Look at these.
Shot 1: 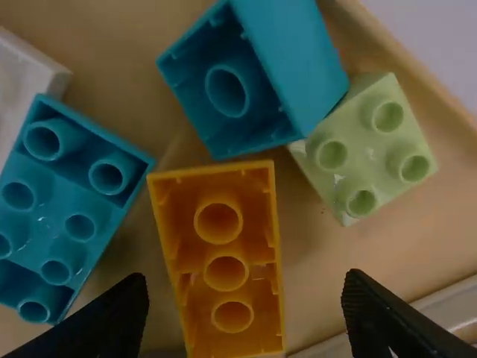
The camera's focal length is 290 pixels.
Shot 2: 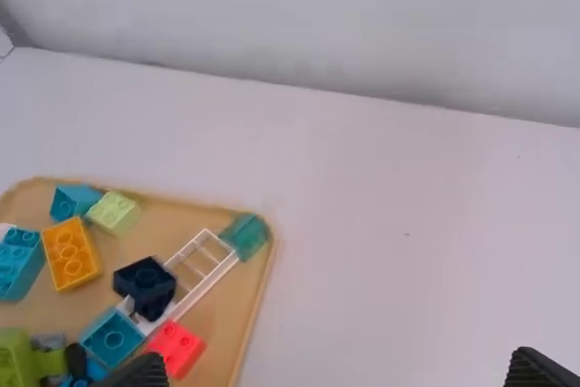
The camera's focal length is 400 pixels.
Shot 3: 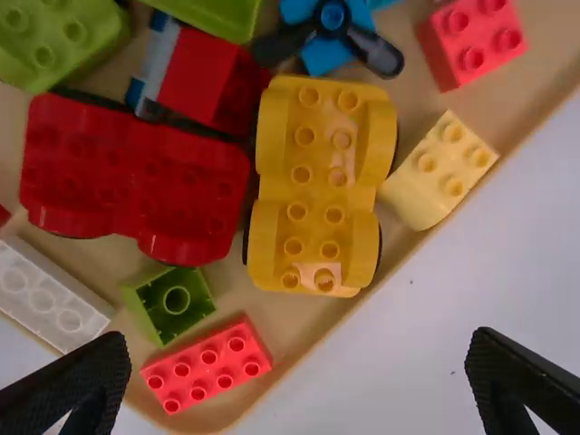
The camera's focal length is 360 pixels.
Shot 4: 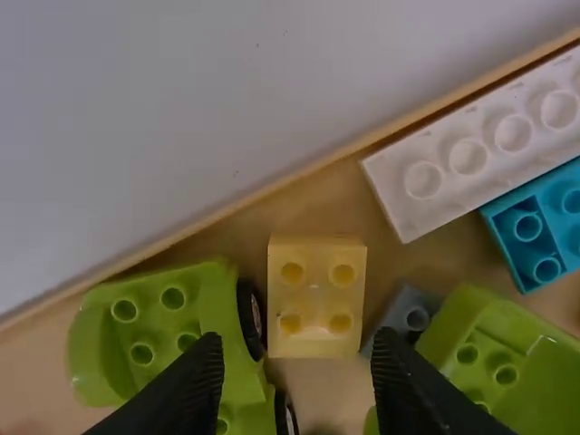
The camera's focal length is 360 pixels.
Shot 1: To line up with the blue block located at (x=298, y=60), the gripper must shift right.
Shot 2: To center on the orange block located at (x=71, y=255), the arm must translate left.
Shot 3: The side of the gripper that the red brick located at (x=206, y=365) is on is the left.
